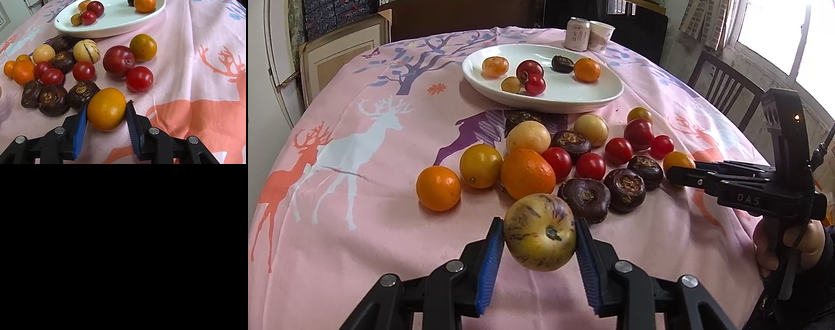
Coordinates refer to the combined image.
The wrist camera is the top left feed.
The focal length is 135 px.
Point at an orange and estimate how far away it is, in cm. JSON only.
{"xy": [106, 109], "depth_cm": 10.8}
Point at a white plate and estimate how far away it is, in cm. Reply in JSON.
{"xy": [117, 27], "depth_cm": 19.3}
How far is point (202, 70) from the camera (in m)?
0.14
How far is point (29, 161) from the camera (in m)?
0.06
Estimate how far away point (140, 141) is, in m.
0.07
